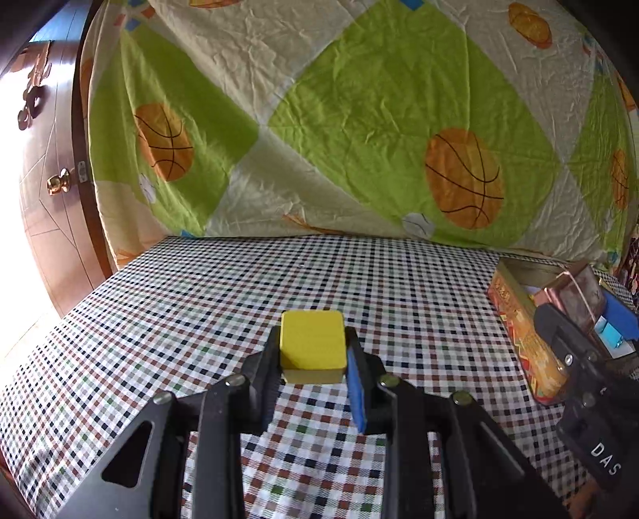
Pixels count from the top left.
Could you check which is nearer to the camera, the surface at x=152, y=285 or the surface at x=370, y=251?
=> the surface at x=152, y=285
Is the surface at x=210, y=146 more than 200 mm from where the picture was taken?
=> yep
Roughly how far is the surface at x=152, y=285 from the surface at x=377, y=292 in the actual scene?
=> around 316 mm
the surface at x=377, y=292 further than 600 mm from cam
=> nope
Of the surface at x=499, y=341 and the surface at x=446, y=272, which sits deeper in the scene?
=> the surface at x=446, y=272
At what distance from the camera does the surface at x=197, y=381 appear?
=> around 176 mm
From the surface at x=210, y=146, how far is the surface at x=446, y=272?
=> around 417 mm
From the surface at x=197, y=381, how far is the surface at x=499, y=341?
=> around 297 mm
